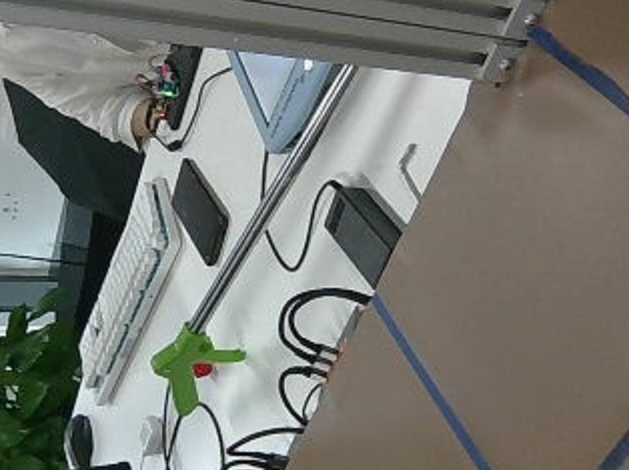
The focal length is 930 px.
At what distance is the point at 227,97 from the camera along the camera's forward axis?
1.155m

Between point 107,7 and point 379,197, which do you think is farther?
point 379,197

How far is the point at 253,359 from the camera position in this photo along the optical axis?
1.082 m

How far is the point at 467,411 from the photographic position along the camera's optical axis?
64.5 centimetres

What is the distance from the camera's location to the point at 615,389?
0.538m

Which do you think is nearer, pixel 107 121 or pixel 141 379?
pixel 141 379

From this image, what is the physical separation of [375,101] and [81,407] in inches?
40.48

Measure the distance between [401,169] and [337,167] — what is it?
106 mm

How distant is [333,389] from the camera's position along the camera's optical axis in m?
0.793

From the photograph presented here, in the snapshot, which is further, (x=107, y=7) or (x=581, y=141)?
(x=581, y=141)

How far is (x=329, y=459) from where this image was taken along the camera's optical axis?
794mm

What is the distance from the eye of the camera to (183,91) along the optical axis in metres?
1.262

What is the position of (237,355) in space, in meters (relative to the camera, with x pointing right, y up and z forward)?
(-0.091, -0.141, 1.088)

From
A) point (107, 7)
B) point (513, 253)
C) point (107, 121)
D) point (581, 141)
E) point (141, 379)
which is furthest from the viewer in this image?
point (107, 121)

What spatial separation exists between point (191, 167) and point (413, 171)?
482mm

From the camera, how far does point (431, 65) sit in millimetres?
581

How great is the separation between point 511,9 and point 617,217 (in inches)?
5.52

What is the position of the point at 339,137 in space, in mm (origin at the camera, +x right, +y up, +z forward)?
(24, 97, 931)

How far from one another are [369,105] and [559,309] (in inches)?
14.42

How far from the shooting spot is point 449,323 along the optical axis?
66.2 centimetres

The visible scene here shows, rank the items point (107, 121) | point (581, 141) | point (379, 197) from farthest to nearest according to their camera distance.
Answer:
1. point (107, 121)
2. point (379, 197)
3. point (581, 141)

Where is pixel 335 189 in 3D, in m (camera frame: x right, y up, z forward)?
(0.020, 0.044, 0.905)

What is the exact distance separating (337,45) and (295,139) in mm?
435
